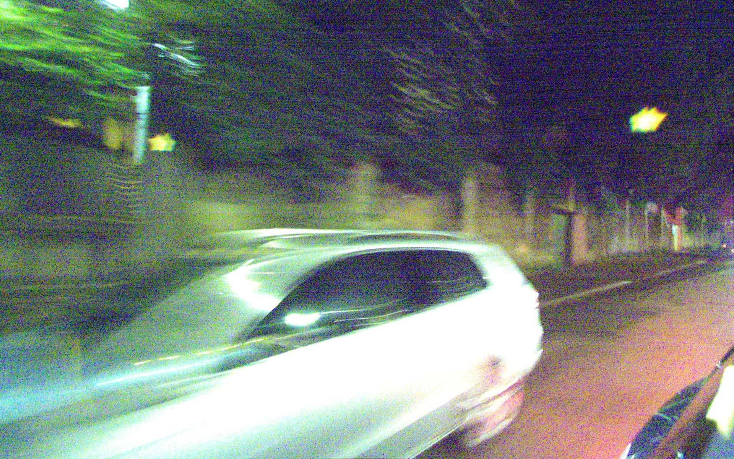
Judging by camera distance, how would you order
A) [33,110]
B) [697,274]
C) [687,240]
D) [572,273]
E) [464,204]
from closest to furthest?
[33,110] → [464,204] → [572,273] → [697,274] → [687,240]

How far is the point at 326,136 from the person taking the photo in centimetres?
594

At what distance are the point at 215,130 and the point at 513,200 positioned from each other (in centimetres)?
885

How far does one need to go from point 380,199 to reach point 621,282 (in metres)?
7.88

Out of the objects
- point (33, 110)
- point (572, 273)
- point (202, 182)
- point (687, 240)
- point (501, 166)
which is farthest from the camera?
point (687, 240)

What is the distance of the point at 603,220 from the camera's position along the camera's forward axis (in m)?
16.4

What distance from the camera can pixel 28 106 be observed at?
14.7ft

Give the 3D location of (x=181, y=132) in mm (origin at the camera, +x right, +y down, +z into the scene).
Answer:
(-2528, -1255, 5324)

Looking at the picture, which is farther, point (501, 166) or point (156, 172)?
point (501, 166)

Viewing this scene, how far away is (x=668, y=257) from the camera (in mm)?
18789

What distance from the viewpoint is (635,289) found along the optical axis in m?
9.79

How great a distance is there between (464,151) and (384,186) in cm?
198

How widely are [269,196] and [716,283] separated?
41.5 feet

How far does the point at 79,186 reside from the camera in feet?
23.7

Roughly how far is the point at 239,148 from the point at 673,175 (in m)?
21.7

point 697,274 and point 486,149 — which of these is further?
point 697,274

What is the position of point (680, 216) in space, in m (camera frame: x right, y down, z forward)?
(22.90, -0.62, 27.27)

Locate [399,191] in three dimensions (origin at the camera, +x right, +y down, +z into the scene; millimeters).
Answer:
(806, -685, 8159)

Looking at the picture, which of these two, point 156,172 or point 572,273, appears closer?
point 156,172

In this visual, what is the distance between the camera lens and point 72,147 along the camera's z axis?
711cm

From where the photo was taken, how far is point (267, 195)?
617 cm

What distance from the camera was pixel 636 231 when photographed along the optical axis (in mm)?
19550

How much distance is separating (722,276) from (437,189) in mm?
11489
